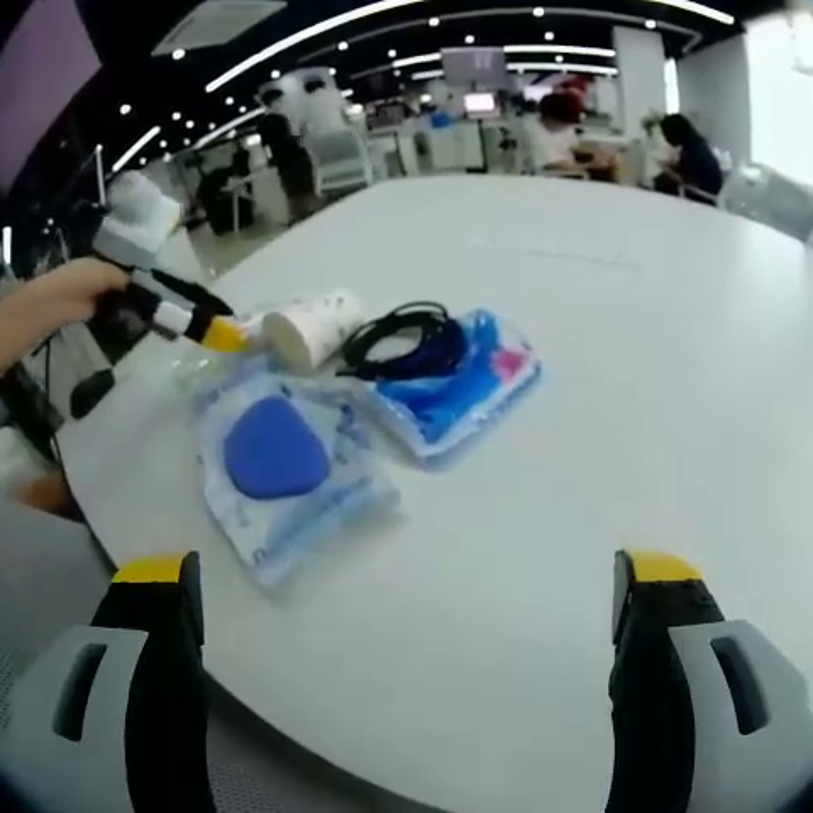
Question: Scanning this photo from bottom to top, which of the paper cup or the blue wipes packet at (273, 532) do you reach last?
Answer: the paper cup

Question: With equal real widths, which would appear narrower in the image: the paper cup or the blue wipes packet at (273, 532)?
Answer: the paper cup

